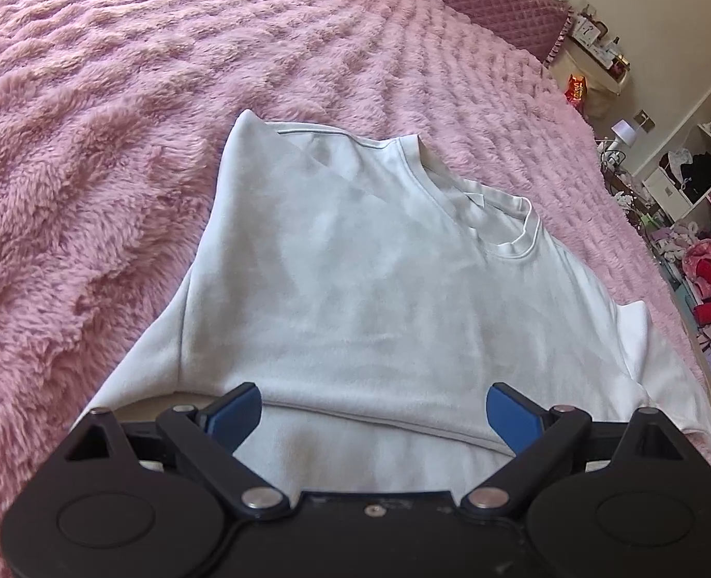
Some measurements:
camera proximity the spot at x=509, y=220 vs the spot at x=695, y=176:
The spot at x=509, y=220.
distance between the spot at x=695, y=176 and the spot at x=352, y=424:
2702 millimetres.
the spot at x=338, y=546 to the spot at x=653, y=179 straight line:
2841 millimetres.
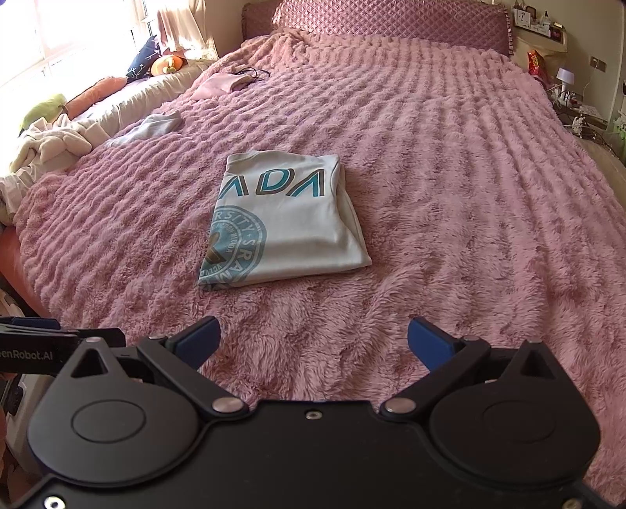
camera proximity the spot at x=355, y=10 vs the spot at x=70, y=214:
The spot at x=70, y=214.
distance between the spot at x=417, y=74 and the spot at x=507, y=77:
547 millimetres.
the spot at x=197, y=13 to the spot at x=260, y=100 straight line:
1089 millimetres.
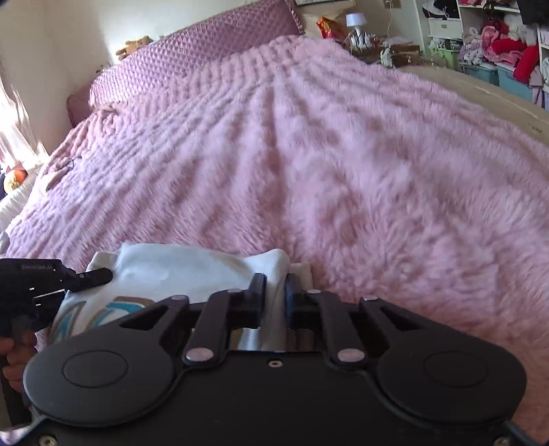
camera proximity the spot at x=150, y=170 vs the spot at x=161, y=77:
The spot at x=150, y=170.
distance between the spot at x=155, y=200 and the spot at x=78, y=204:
322 millimetres.
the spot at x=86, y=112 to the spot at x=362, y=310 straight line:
2413 millimetres.
